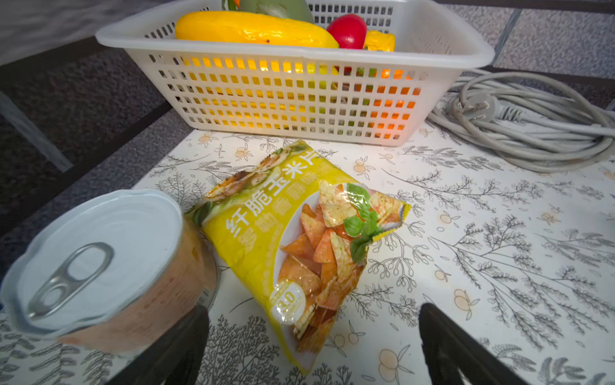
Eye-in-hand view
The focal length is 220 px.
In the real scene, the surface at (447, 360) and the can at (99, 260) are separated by 15.0 centimeters, point to point.
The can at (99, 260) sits 10.4 centimeters from the camera.
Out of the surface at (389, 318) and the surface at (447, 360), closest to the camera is the surface at (447, 360).
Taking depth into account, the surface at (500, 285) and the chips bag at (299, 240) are 15.4 centimeters apart.
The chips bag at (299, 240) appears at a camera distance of 13.5 centimeters.
